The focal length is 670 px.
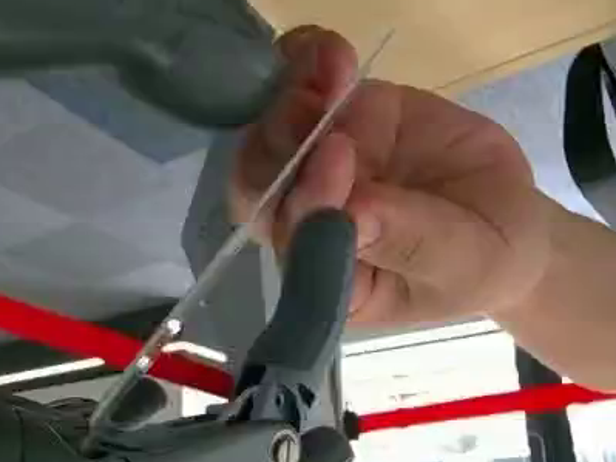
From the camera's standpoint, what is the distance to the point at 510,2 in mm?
501

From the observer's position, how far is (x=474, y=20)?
0.516 meters

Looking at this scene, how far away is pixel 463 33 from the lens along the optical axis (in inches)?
20.70

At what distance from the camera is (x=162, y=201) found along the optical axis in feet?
7.915

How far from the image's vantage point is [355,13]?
0.492 m

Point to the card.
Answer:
[244, 234]

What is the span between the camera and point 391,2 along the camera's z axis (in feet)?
1.603
